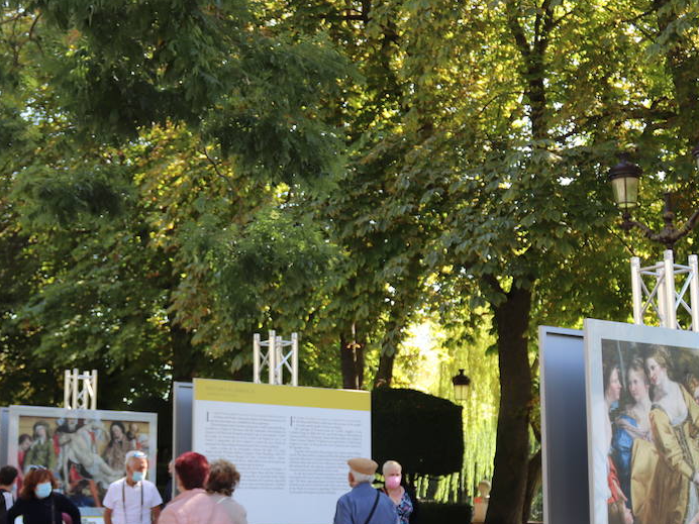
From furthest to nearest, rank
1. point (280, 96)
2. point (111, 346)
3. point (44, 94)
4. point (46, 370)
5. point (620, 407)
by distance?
point (46, 370) → point (111, 346) → point (44, 94) → point (280, 96) → point (620, 407)

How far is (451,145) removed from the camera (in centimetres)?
1755

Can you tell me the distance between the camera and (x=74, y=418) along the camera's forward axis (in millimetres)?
15534

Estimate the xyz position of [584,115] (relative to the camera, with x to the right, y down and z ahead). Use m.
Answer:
(3.58, -2.23, 18.04)

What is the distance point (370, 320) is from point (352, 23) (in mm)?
5340

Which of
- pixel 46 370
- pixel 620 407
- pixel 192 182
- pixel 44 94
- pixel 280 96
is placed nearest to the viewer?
pixel 620 407

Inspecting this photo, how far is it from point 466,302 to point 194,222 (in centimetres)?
462

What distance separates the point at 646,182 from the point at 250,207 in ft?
20.1

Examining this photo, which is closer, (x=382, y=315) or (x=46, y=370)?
(x=382, y=315)

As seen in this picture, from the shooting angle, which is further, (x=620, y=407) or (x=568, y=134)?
(x=568, y=134)

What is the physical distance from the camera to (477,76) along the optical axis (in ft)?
65.0

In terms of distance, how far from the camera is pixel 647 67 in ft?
60.4

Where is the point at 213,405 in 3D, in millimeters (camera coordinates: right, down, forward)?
(-1280, 1350, 10676)

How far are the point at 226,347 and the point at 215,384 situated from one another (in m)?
9.44

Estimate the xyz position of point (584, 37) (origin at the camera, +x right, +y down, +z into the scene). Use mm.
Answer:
(3579, -3420, 18132)

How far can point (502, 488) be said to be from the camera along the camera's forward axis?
20687mm

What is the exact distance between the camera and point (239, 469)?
10707 mm

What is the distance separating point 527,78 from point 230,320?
20.3ft

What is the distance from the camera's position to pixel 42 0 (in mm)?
8838

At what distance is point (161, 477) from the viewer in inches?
972

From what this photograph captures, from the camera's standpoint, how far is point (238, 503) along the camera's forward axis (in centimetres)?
996

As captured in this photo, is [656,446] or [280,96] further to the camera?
[280,96]

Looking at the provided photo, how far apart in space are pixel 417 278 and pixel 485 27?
392cm
